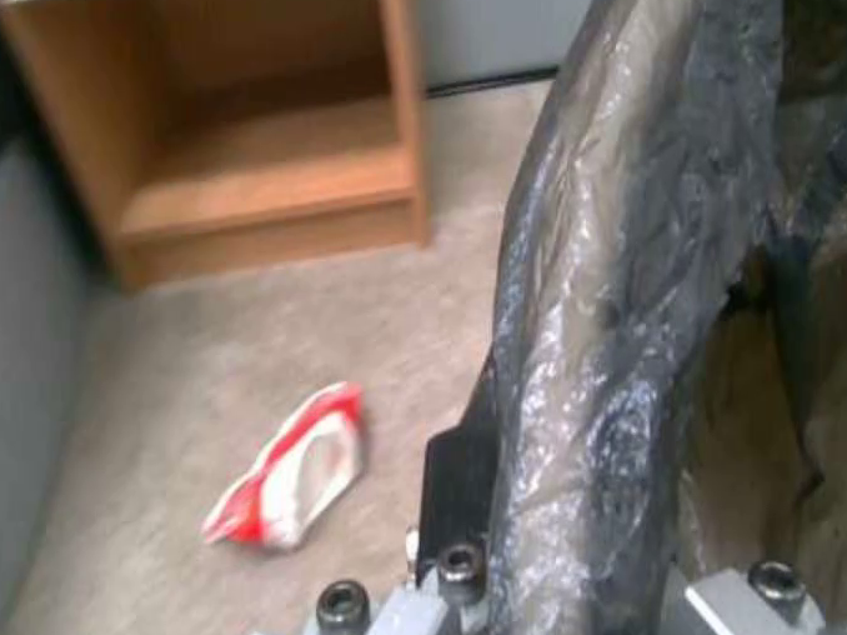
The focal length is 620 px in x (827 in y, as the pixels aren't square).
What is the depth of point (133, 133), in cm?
81.9
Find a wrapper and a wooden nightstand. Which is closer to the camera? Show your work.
Wrapper: pixel (292, 474), depth ≈ 54.8 cm
Wooden nightstand: pixel (240, 129), depth ≈ 89.7 cm
Depths: 54.8 < 89.7
Closer: wrapper
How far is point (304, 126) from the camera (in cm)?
88.5
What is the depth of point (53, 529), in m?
0.612
